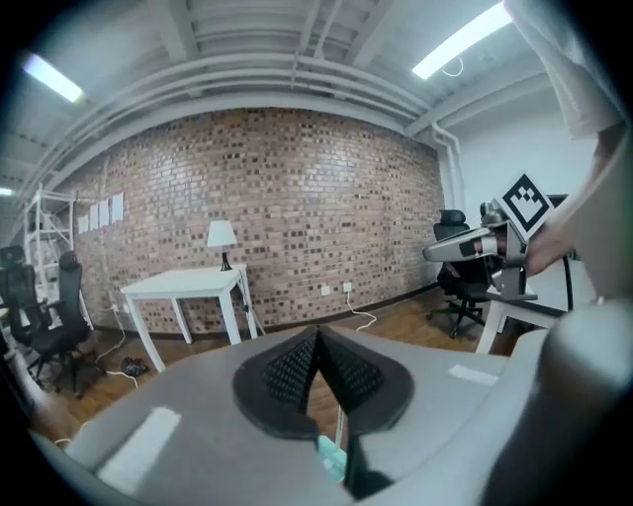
Q: depth of pixel x=331, y=188
(in m) A rough figure will do.
A: 1.4
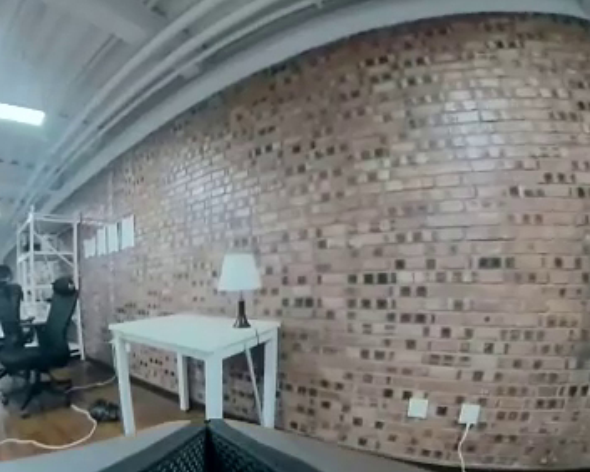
Q: depth of pixel x=390, y=385
(in m) A rough figure will do.
A: 1.1
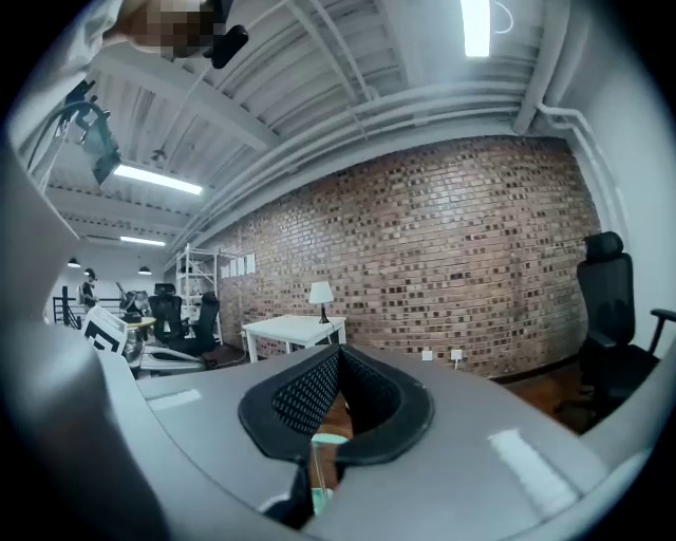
Q: depth of pixel x=377, y=312
(in m) A rough figure will do.
A: 1.4
